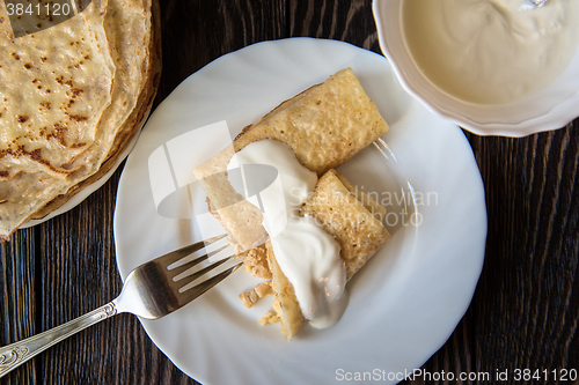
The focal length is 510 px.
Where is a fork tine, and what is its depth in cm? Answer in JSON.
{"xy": [187, 251], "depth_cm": 32.2}
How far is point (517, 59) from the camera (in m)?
0.263
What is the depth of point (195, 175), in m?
0.322
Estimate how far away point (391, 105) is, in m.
0.322
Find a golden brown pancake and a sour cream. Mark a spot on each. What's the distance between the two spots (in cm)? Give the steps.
Golden brown pancake: at (310, 140), depth: about 31.6 cm
Sour cream: at (298, 232), depth: about 30.5 cm
Difference across the image: about 5.7 cm
Depth difference = 31.6 - 30.5 = 1.1 cm
Distance = sqrt(difference across the image^2 + depth difference^2) = sqrt(5.7^2 + 1.1^2) = 5.8 cm
